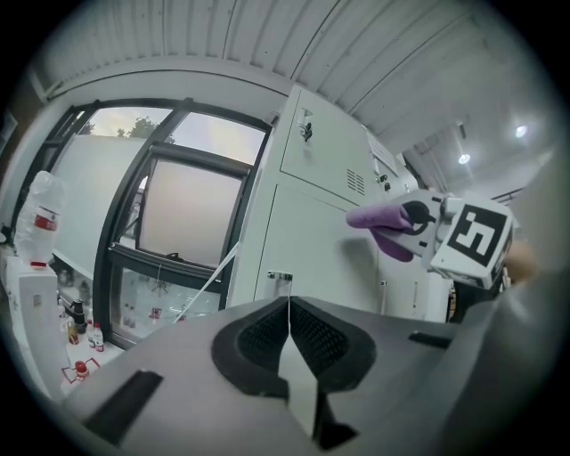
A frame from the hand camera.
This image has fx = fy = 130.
How far does pixel (396, 149) lie from the point of view of this shot? -> ~1.169 m
Depth ordering question: pixel (341, 284) in front of pixel (352, 204) relative to the camera? Answer yes or no. -> yes
Where along the depth axis is pixel (241, 130), counting from the camera? -> ~1.139 m
Estimate how far from the lens pixel (175, 197) is. -> ~0.854 m
Where along the depth axis is pixel (363, 226), counting from the camera? -> ~0.204 m
Tell me if pixel (330, 221) is nearer to the camera than 0.17 m. Answer yes or no. -> no
How far is it from pixel (396, 149) over to pixel (241, 130)? -> ~1.737 m
In three-dimensional space, how far apart are pixel (175, 197) and pixel (363, 226)? -> ~1.205 m
